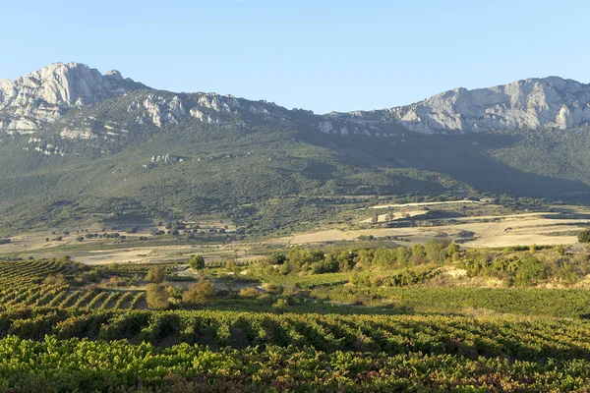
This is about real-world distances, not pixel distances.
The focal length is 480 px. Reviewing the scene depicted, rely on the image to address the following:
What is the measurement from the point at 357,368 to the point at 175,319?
1457cm

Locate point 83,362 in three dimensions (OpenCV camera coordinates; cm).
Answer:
(-785, 614, 1783)

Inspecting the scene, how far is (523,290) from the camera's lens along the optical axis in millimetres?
57094

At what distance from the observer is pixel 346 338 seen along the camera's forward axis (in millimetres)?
26625

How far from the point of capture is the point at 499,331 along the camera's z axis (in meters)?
29.7

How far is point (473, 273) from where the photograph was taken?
65.9m

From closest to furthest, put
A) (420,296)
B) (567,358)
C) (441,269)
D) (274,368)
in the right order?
(274,368), (567,358), (420,296), (441,269)

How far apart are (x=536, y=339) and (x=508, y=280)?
37260 millimetres

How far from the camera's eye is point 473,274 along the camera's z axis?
65875 millimetres

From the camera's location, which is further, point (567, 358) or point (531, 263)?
point (531, 263)

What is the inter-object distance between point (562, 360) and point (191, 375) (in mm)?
18716

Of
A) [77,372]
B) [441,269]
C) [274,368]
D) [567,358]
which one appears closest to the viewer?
[77,372]

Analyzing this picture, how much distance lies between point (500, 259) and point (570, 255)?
851 centimetres

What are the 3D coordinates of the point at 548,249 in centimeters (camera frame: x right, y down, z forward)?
(3669, 762, 6975)

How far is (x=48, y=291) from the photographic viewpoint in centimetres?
5509

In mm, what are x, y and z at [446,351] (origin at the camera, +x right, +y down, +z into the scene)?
(8047, 8204, 25500)

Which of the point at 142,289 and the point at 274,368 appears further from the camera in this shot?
the point at 142,289

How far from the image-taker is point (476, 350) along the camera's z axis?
25781mm

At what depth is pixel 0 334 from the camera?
2641 centimetres

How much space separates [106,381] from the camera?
15250mm

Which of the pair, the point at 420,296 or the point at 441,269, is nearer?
the point at 420,296

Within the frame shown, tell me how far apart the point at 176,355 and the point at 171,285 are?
172 feet

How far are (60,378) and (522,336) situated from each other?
24.4 m
